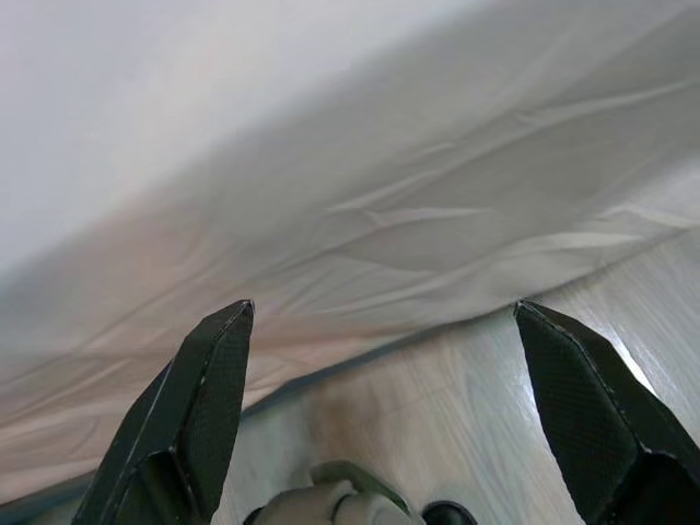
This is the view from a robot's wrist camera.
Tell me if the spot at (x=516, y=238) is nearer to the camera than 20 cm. no
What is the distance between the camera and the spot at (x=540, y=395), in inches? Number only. 3.9
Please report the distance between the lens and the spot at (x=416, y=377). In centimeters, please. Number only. 54.2
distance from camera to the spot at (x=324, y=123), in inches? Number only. 5.4
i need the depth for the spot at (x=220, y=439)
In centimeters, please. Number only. 8.4
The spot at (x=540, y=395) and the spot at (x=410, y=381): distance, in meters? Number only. 0.461
